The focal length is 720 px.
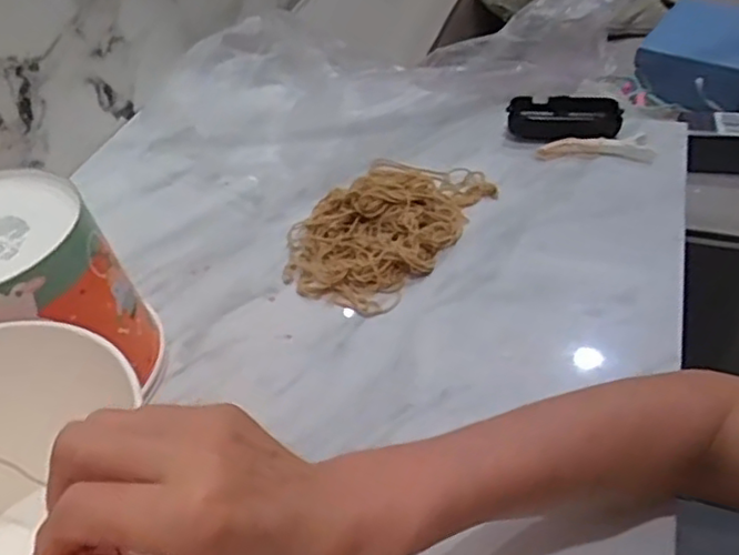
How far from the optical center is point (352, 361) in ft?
1.739

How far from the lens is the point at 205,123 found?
2.372 ft

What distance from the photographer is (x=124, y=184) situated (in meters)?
0.716

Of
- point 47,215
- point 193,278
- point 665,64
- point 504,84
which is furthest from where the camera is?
point 665,64

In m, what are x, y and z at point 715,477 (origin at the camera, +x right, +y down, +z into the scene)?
(0.185, 0.107, 0.385)

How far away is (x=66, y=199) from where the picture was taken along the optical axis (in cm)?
47.3

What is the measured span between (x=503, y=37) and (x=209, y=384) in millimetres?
560

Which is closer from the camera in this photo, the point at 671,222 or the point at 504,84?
the point at 671,222

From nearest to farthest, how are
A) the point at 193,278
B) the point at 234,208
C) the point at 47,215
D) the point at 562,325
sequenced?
the point at 47,215 < the point at 562,325 < the point at 193,278 < the point at 234,208

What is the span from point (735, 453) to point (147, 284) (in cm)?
46.0

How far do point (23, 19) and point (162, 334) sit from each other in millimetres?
344

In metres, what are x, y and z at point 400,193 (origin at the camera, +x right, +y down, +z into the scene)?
(0.026, -0.071, 0.610)

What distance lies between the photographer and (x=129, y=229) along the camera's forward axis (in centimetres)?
70.5

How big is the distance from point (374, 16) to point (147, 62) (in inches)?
35.23

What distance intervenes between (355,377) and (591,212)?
0.275m

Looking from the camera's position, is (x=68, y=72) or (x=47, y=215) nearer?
(x=47, y=215)

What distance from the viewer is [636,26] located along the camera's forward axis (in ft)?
4.259

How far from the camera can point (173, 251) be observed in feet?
2.131

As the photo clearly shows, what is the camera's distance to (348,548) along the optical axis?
0.294m

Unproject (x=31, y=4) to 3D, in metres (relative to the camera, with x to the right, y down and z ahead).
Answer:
(-0.314, -0.253, 0.667)

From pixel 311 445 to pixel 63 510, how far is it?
24.6 cm

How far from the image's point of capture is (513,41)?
0.860 meters

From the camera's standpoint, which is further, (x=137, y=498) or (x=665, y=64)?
(x=665, y=64)
